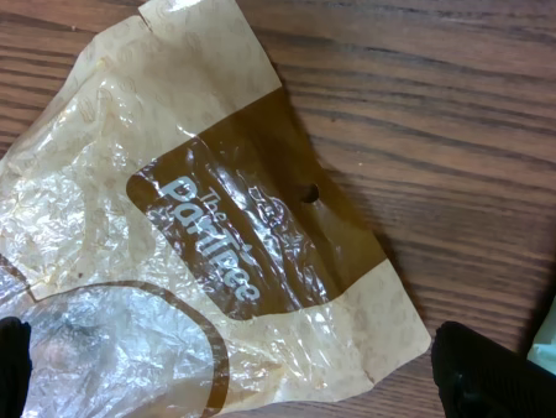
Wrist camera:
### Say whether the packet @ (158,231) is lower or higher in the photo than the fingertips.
higher

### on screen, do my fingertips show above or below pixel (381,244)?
below

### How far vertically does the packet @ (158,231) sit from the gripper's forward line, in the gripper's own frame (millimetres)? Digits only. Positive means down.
-2

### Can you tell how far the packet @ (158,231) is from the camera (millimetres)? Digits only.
137

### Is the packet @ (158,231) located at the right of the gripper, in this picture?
no

